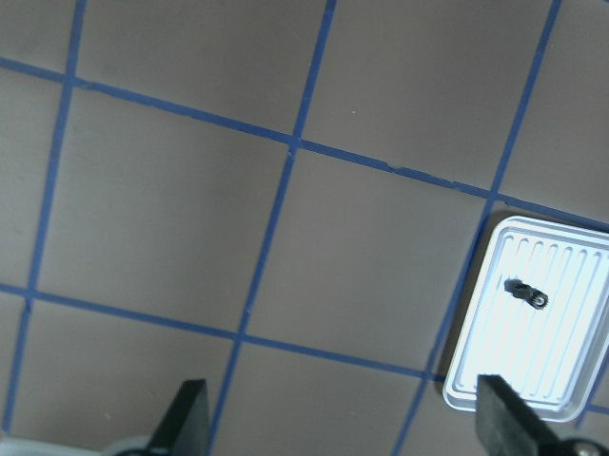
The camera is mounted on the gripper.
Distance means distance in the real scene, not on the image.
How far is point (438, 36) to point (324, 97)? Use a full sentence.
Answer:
A string stretched from point (438, 36) to point (324, 97) would measure 5.3 inches.
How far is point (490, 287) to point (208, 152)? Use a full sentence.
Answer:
A string stretched from point (490, 287) to point (208, 152) would measure 14.4 inches.
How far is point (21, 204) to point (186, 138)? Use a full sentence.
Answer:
A string stretched from point (21, 204) to point (186, 138) would measure 7.5 inches.
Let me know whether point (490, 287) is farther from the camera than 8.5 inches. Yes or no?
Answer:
Yes
